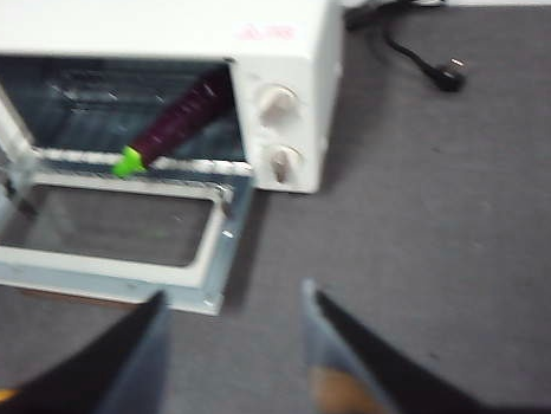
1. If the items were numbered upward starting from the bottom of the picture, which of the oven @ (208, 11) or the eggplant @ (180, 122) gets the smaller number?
the eggplant
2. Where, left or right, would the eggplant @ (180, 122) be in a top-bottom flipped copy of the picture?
left
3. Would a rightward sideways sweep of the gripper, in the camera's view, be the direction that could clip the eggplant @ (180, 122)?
no
